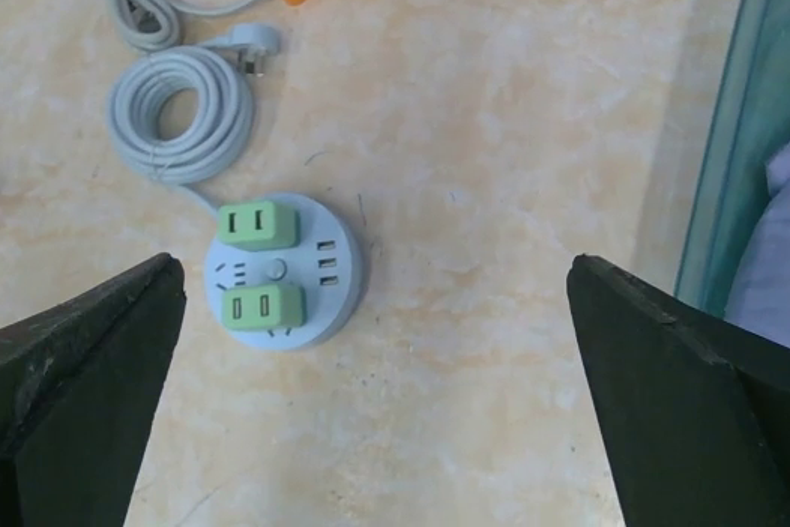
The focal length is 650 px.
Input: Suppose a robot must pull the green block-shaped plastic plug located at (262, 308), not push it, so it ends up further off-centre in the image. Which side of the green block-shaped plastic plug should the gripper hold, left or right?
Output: left
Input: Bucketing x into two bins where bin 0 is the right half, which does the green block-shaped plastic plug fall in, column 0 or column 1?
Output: column 1
